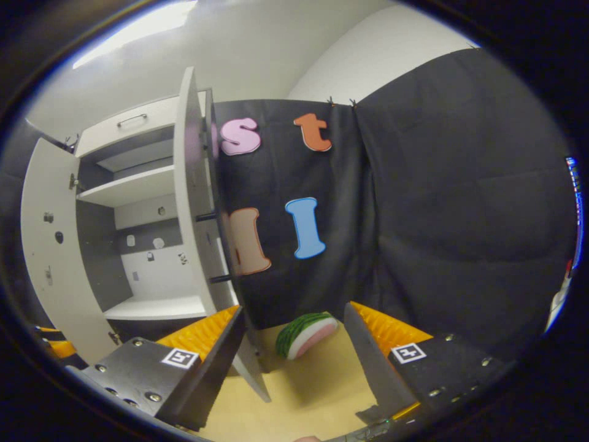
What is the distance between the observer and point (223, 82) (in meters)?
1.760

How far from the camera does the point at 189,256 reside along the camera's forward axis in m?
0.215

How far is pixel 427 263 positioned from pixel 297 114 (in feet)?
3.718

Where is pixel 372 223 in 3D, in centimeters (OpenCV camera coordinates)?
(43.9, 1.6, 103.9)

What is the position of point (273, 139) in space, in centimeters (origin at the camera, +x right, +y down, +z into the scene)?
(-10.4, -47.6, 92.8)

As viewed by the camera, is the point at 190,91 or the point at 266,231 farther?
the point at 266,231

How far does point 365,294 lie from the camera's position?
3.437ft

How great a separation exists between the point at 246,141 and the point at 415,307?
129.8cm

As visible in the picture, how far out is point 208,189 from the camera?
470 millimetres

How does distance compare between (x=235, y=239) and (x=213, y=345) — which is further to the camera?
(x=235, y=239)

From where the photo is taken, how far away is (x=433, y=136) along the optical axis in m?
0.638

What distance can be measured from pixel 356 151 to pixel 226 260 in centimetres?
96.8

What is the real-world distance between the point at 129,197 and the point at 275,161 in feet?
2.262

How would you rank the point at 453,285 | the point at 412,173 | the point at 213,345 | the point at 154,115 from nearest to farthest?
1. the point at 213,345
2. the point at 154,115
3. the point at 453,285
4. the point at 412,173

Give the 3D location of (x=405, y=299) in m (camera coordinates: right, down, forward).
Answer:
(0.621, 0.489, 0.887)

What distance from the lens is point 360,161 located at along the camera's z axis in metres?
1.036

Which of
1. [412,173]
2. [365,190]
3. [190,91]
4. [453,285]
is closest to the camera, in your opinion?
[190,91]

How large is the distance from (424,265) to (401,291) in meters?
0.260

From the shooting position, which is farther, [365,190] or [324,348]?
[365,190]

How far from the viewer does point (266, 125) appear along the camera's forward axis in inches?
36.47

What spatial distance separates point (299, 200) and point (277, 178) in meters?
0.161

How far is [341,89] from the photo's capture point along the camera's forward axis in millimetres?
1297

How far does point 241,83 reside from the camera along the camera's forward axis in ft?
6.190
